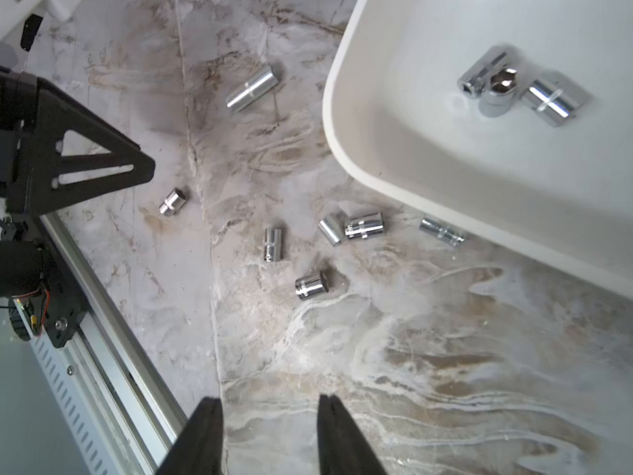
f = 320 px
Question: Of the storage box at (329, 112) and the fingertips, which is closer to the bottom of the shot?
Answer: the fingertips

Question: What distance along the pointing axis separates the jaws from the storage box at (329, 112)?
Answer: approx. 13 cm

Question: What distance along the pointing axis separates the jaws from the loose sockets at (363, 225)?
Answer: approx. 13 cm

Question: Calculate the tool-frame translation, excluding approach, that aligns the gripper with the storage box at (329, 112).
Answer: right 3 cm, up 6 cm

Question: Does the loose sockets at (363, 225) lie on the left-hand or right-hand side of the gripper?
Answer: right

